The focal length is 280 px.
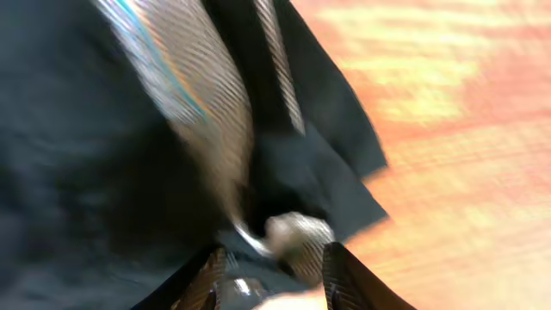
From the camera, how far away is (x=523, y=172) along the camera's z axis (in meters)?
0.17

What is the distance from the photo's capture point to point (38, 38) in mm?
106

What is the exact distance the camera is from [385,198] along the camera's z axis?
16.5 centimetres

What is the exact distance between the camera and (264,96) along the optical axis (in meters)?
0.13

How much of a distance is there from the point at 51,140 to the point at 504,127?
23.1 cm

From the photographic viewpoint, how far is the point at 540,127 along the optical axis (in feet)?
0.52

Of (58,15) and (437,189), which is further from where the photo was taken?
(437,189)

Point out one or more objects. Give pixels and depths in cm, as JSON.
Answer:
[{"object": "grey inner waistband", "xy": [198, 102], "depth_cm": 12.2}, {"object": "small white tag", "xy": [296, 232], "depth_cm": 14.7}]

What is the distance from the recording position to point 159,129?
128 mm

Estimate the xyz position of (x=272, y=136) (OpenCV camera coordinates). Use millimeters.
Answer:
(0, -8, 135)

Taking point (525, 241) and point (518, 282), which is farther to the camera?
point (518, 282)

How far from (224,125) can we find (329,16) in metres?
0.07

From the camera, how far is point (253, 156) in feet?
0.45

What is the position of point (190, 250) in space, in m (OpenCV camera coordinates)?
(-0.046, 0.054, 0.155)

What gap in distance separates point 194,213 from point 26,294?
0.336 ft

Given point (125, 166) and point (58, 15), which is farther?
point (125, 166)

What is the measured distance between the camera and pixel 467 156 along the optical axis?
160 mm

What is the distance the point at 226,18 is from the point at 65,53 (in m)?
0.07
